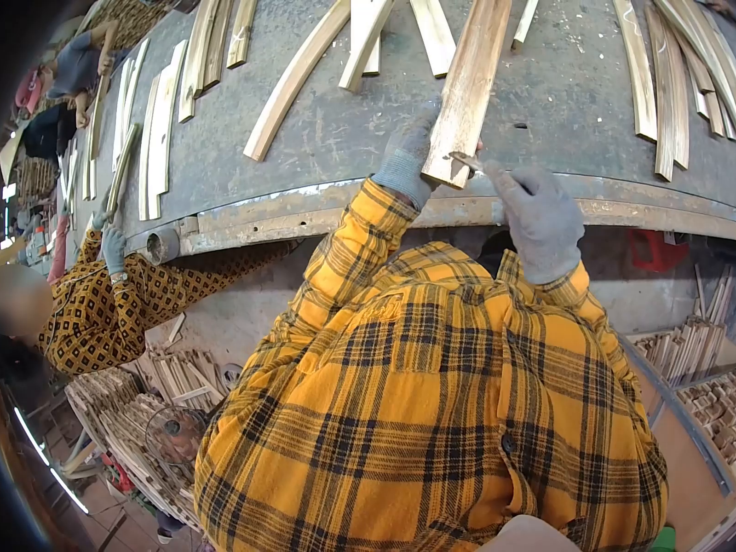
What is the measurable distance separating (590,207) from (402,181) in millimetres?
343

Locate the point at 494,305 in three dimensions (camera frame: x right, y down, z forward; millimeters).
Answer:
(91, 21, 191)

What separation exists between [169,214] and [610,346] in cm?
92.0

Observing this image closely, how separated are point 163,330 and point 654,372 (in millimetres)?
3232

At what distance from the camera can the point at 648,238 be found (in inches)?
27.62

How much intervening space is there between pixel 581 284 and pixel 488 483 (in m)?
0.23

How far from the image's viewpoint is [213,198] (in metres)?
0.55

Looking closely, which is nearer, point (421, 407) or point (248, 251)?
point (421, 407)

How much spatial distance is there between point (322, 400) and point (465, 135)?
26.7 cm

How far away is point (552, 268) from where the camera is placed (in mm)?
231

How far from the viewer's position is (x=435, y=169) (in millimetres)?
256

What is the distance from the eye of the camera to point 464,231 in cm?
123.2

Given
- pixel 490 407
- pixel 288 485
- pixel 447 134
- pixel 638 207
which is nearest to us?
pixel 288 485

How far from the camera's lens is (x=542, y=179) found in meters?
0.21

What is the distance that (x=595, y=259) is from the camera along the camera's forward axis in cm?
104.0

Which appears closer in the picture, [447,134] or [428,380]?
[428,380]

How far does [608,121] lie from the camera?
0.972 ft

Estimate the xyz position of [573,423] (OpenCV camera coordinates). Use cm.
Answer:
(13.0, 9.5, 12.8)

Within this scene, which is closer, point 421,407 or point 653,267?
point 421,407

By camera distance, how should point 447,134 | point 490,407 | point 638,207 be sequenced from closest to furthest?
point 490,407 → point 447,134 → point 638,207

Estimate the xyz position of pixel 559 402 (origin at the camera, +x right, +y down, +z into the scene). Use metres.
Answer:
(0.123, 0.083, 0.140)

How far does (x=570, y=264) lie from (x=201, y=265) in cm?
99.8

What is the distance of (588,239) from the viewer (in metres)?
1.04
